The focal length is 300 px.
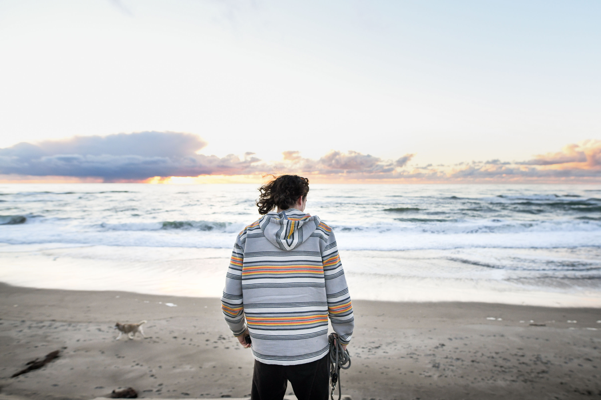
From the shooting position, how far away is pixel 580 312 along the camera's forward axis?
193 inches

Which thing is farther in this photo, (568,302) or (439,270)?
(439,270)

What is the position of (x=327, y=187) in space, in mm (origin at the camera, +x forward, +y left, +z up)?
(58594, -5198, 2398)

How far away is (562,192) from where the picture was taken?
43.4 meters

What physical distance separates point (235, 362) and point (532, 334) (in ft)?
12.4

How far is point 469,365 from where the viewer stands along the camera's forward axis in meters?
3.19

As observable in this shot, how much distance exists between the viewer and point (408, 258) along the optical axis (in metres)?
9.36

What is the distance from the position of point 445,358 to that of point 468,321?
1.47m

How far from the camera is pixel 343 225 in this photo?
17734 mm

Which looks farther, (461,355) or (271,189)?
(461,355)

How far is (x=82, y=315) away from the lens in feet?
14.9

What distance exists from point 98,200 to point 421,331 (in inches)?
1370

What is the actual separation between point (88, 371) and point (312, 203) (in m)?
27.3

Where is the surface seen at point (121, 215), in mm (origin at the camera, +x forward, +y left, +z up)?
(21328, 12588, -1060)

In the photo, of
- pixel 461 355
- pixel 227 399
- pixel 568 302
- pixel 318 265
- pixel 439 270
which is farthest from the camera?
pixel 439 270

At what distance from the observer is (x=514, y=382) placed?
289cm

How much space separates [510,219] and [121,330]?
74.4 ft

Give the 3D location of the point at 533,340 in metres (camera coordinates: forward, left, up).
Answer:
(3.79, -2.90, -1.76)

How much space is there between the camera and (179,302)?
5.27m

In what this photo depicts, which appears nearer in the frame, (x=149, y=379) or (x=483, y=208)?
(x=149, y=379)

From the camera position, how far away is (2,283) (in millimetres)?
6164

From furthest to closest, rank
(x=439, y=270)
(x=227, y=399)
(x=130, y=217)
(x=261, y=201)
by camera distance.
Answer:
(x=130, y=217) → (x=439, y=270) → (x=227, y=399) → (x=261, y=201)

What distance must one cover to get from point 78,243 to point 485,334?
1321cm
